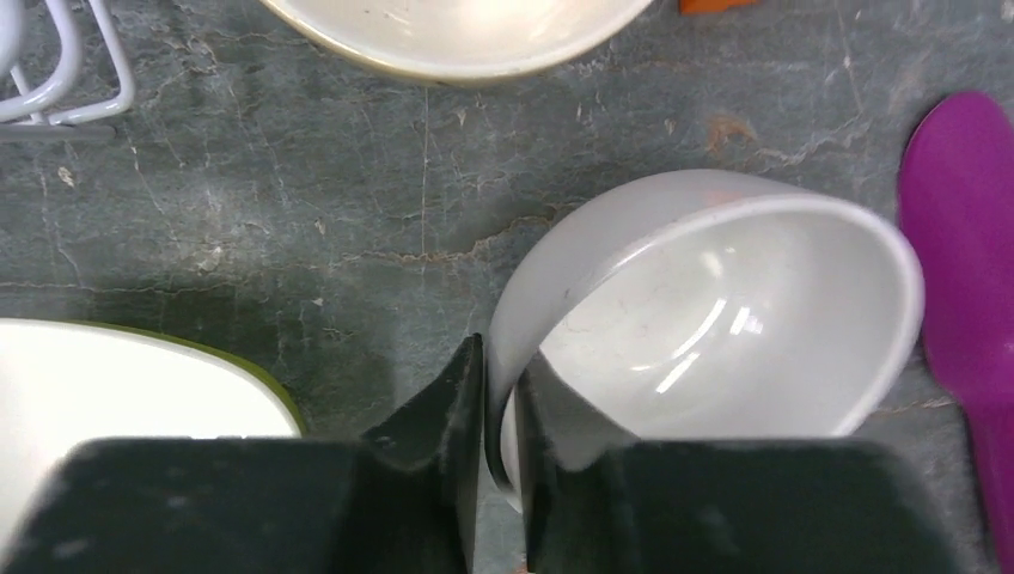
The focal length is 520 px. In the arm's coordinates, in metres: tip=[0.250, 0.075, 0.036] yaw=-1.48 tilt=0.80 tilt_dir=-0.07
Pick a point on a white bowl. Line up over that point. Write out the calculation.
White bowl: pixel (713, 299)
Spot straight below the gripper: (486, 329)
Error right in the picture ≈ 0.064 m
Error up in the picture ≈ 0.013 m
Picture right, in the arm's axes = (cos(yaw), sin(yaw)) = (cos(-1.48), sin(-1.48)) = (0.091, -0.996)
Picture up, in the arm's axes = (-sin(yaw), cos(yaw)) = (0.996, 0.091)
Move = error right · picture right + error up · picture up = 0.064 · (0.091, -0.996) + 0.013 · (0.996, 0.091) = (0.019, -0.063) m
New position = tip + move = (0.250, 0.075) + (0.019, -0.063) = (0.269, 0.012) m
Length of the move = √(0.019² + (-0.063)²) = 0.066 m
Already lined up (within 0.02 m)? 0.066 ≥ 0.02, so no
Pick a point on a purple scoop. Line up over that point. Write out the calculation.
Purple scoop: pixel (956, 182)
Spot straight below the gripper: (486, 329)
Error right in the picture ≈ 0.169 m
Error up in the picture ≈ 0.052 m
Picture right, in the arm's axes = (cos(yaw), sin(yaw)) = (cos(-1.48), sin(-1.48)) = (0.091, -0.996)
Picture up, in the arm's axes = (-sin(yaw), cos(yaw)) = (0.996, 0.091)
Move = error right · picture right + error up · picture up = 0.169 · (0.091, -0.996) + 0.052 · (0.996, 0.091) = (0.067, -0.164) m
New position = tip + move = (0.250, 0.075) + (0.067, -0.164) = (0.317, -0.089) m
Length of the move = √(0.067² + (-0.164)²) = 0.177 m
Already lined up (within 0.02 m)? 0.177 ≥ 0.02, so no
